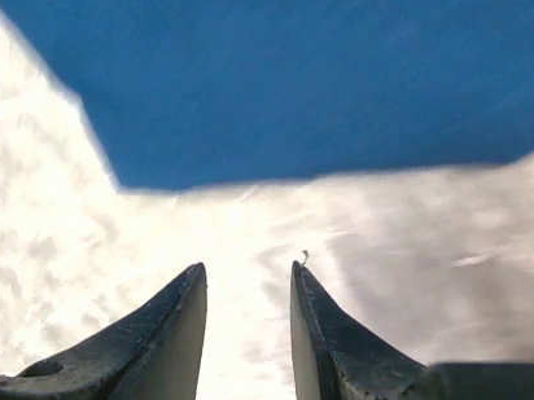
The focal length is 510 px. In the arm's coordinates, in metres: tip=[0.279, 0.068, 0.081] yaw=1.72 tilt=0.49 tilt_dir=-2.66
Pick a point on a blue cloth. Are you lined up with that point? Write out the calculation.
Blue cloth: at (235, 42)
Going straight down, the gripper lands at: (281, 193)
Error right in the picture: about -0.016 m
Error up in the picture: about 0.060 m
Picture right, in the arm's axes = (cos(yaw), sin(yaw)) = (cos(1.72), sin(1.72)) = (-0.149, 0.989)
Picture up, in the arm's axes = (-sin(yaw), cos(yaw)) = (-0.989, -0.149)
Move = error right * picture right + error up * picture up = -0.016 * (-0.149, 0.989) + 0.060 * (-0.989, -0.149) = (-0.057, -0.025) m
Target = tip + move = (0.279, 0.068) + (-0.057, -0.025) = (0.222, 0.043) m
Distance to move = sqrt((-0.057)^2 + (-0.025)^2) = 0.062 m
Lined up (within 0.02 m)? 0.062 >= 0.02, so no
